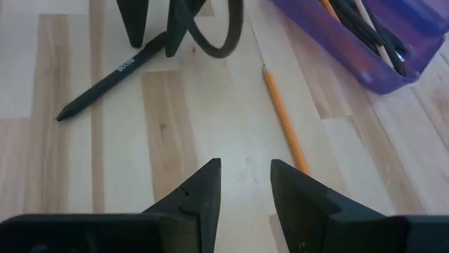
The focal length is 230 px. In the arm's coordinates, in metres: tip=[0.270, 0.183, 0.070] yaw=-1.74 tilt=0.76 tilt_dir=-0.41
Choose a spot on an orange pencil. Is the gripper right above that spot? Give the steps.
Orange pencil: at (284, 119)
Spot straight below the gripper: (214, 189)
Error right in the picture: about 0.071 m
Error up in the picture: about 0.070 m
Picture right, in the arm's axes = (cos(yaw), sin(yaw)) = (cos(-1.74), sin(-1.74)) = (-0.168, -0.986)
Picture up, in the arm's axes = (-sin(yaw), cos(yaw)) = (0.986, -0.168)
Move = error right * picture right + error up * picture up = 0.071 * (-0.168, -0.986) + 0.070 * (0.986, -0.168) = (0.057, -0.082) m
Goal = tip + move = (0.270, 0.183) + (0.057, -0.082) = (0.327, 0.101) m
Distance to move = sqrt(0.057^2 + (-0.082)^2) = 0.100 m
Lined up (within 0.02 m)? 0.100 >= 0.02, so no
